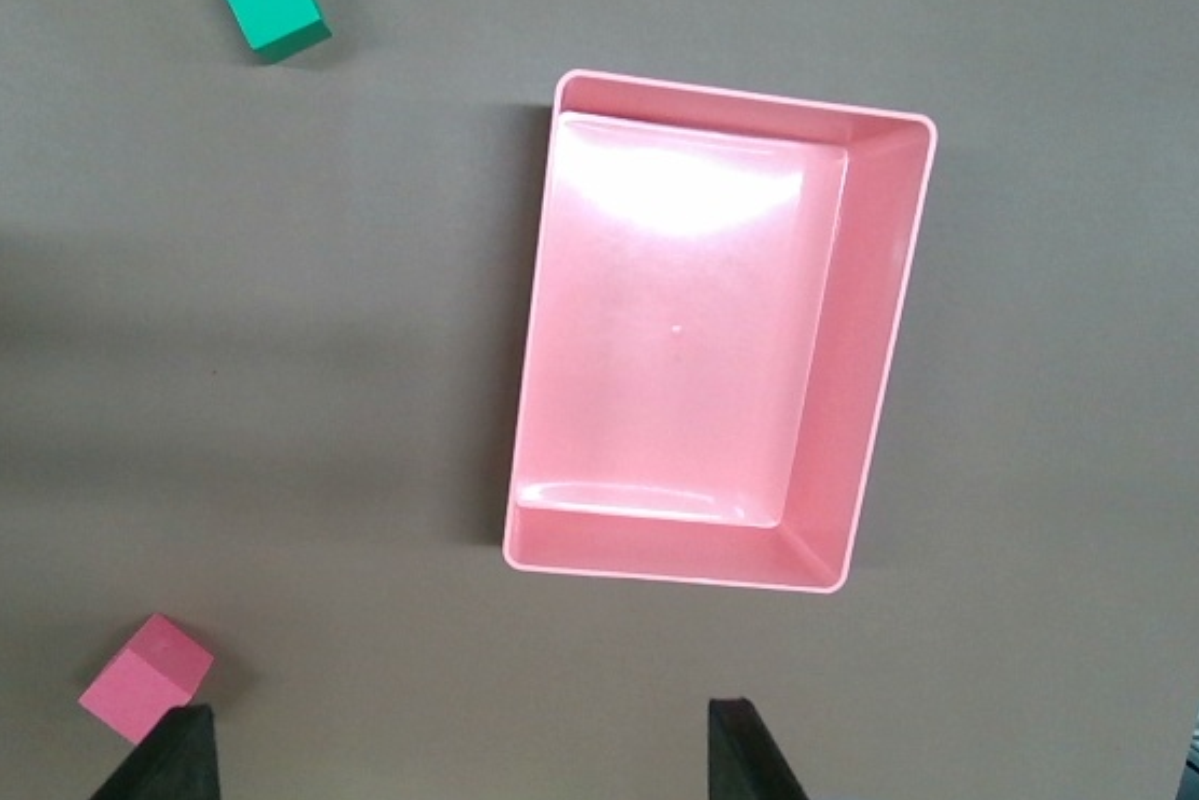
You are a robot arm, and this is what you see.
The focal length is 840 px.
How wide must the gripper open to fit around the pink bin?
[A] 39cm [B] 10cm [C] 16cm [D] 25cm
[D]
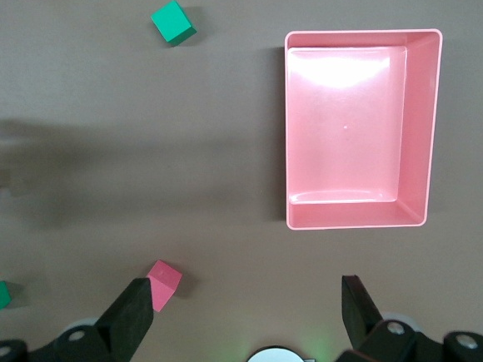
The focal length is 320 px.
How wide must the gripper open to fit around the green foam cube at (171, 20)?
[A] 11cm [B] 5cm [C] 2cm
[B]
